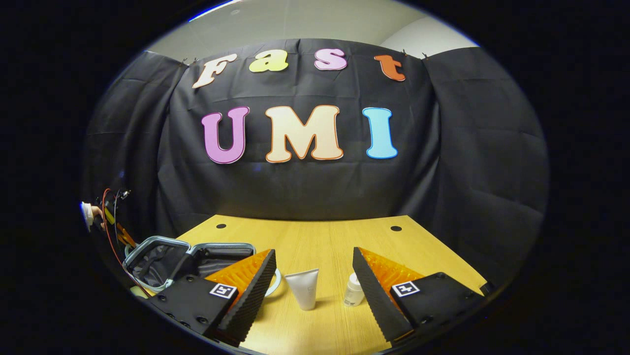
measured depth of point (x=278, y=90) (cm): 67.4
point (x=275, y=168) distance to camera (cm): 72.8
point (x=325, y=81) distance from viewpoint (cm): 68.0
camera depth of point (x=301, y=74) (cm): 66.7
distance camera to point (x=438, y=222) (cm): 74.5
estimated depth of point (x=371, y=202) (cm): 77.5
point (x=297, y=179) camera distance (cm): 74.2
